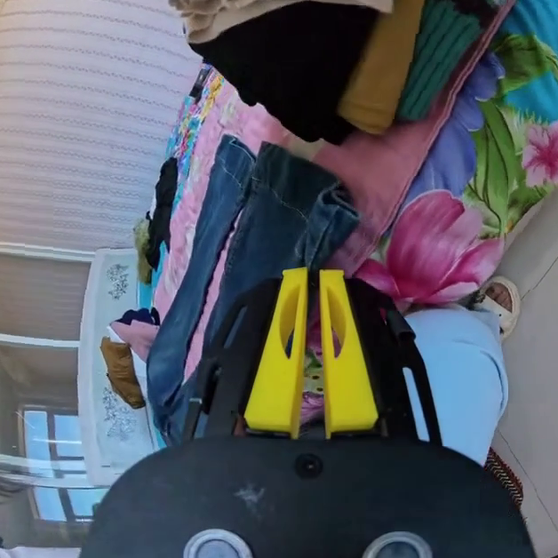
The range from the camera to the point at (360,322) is eight centimetres.
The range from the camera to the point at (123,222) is one hundred ninety-seven centimetres.
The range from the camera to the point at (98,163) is one hundred fifty-one centimetres.
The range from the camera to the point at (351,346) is eight centimetres.
